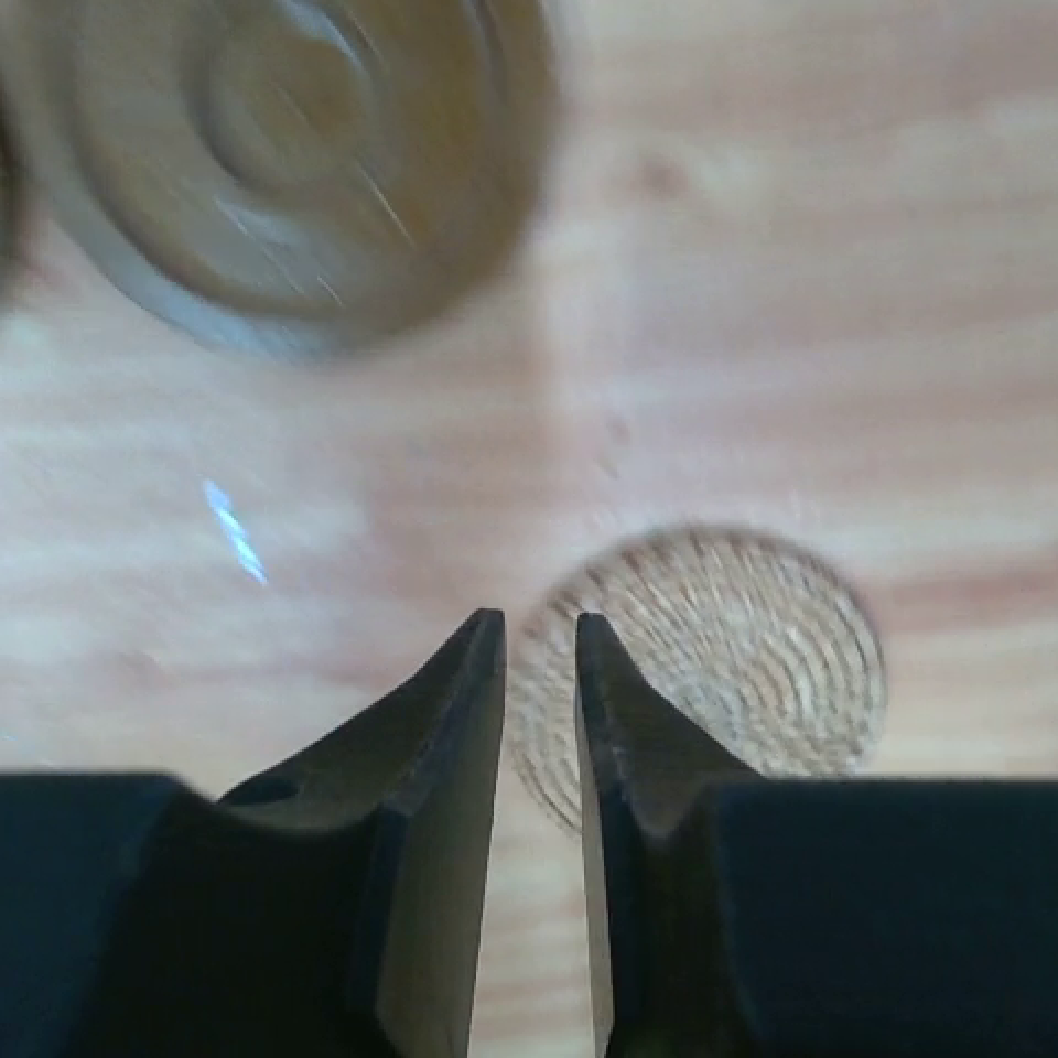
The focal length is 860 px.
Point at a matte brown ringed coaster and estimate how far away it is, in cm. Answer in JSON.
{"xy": [296, 175], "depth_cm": 18.1}
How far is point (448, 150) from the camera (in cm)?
18.1
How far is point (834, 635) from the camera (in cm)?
23.9
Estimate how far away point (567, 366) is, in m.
0.208
